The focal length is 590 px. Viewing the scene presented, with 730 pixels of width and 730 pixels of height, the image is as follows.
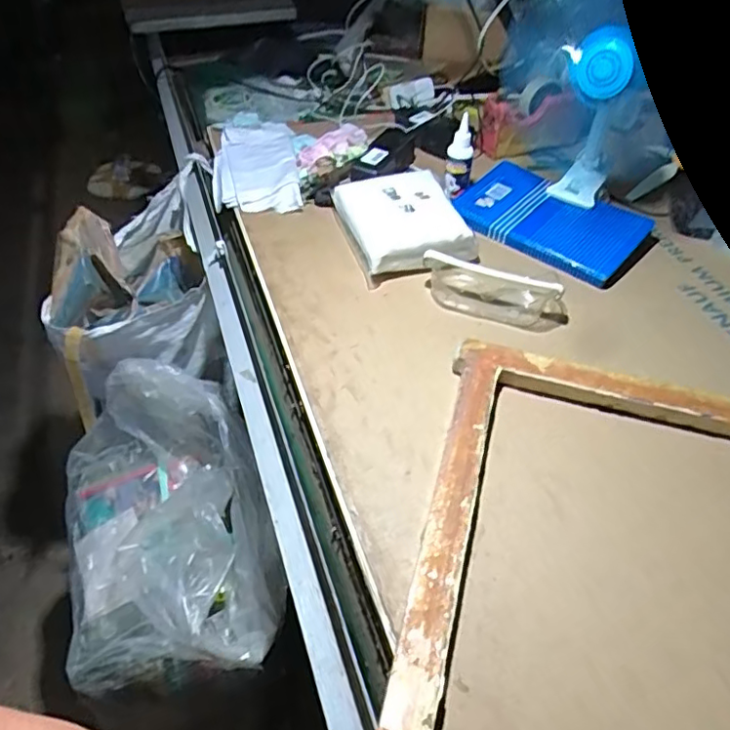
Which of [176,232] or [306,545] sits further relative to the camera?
[176,232]

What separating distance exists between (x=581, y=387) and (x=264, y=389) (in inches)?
15.51

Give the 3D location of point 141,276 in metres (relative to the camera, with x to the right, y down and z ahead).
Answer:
(-0.423, -0.167, 1.118)

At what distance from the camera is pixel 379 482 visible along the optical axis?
0.62 meters

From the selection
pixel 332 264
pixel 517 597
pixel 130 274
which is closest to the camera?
pixel 517 597

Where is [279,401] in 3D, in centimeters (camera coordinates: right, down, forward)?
(-11.0, 4.7, 76.4)

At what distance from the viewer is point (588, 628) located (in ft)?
1.73

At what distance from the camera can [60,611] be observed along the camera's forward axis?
136.2 cm

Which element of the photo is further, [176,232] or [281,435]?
[176,232]

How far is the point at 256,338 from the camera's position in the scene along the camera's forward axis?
83.7 centimetres

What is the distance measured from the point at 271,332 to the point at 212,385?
0.16 meters

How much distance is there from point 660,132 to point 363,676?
1173mm

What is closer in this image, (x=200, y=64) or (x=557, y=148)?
(x=557, y=148)

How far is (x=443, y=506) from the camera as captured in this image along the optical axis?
576 mm

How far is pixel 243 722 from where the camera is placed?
1.09 m

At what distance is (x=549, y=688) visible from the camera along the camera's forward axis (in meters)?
0.50

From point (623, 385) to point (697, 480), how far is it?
0.435 feet

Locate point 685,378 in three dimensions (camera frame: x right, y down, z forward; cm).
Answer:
(41.2, 1.7, 76.2)

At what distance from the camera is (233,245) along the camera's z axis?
1.01 metres

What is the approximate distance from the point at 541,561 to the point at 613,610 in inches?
2.84

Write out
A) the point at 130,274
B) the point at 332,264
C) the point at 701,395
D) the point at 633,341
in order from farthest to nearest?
the point at 130,274, the point at 332,264, the point at 633,341, the point at 701,395

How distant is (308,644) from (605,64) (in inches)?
31.56

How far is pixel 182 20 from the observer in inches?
51.13
